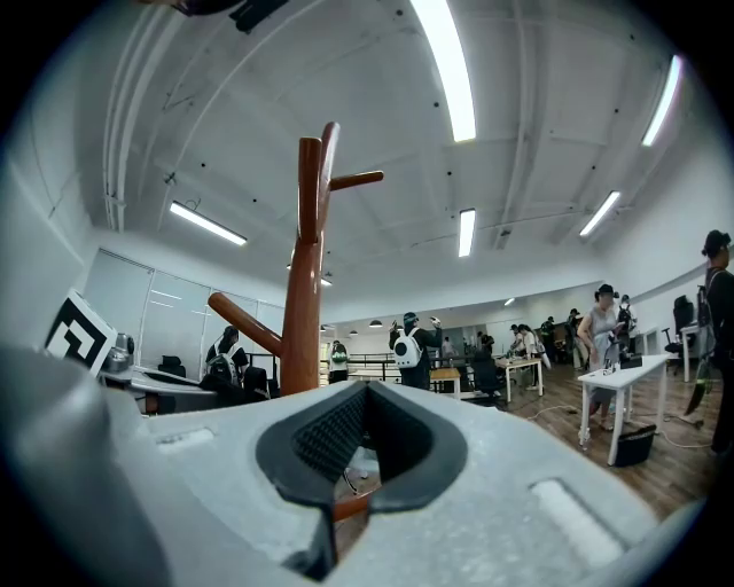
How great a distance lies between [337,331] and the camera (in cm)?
532.6

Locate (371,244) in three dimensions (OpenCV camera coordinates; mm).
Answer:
(61, -1177, 3942)

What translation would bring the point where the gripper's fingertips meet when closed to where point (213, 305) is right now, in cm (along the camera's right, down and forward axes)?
(-13.7, -4.3, 2.3)

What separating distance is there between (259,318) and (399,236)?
354.4cm

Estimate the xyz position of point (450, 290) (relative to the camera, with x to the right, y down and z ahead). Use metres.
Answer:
(1.931, -0.109, 3.874)

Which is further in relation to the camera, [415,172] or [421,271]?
[421,271]

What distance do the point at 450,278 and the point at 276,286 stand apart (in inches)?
164.63

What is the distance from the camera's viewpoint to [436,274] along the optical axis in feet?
13.33

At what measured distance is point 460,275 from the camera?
3825 millimetres

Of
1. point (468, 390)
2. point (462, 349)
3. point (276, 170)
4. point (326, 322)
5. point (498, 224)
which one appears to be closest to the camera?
point (276, 170)

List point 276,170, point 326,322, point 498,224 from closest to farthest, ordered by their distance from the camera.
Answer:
point 276,170
point 498,224
point 326,322

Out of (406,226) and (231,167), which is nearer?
(231,167)

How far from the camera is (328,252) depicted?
13.872 ft

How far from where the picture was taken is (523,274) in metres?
3.17

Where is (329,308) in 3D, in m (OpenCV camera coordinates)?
(-1.194, 0.426, 5.269)

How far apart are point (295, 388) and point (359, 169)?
2.79m

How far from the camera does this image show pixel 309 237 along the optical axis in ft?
0.53

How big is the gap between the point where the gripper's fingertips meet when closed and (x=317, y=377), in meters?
0.05

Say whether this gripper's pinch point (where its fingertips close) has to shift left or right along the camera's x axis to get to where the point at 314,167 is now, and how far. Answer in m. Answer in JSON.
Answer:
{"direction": "left", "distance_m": 0.036}

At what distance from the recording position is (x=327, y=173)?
21.0 centimetres

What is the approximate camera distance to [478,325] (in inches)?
169.98

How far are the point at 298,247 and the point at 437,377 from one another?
3285 millimetres

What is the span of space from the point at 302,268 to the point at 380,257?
4.53 m

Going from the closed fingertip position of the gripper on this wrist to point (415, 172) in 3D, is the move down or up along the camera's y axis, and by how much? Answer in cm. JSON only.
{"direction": "up", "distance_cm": 186.3}

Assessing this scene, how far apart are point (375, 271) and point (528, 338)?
408.5 cm

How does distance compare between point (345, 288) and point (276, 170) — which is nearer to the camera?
point (276, 170)

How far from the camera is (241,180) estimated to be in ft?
6.69
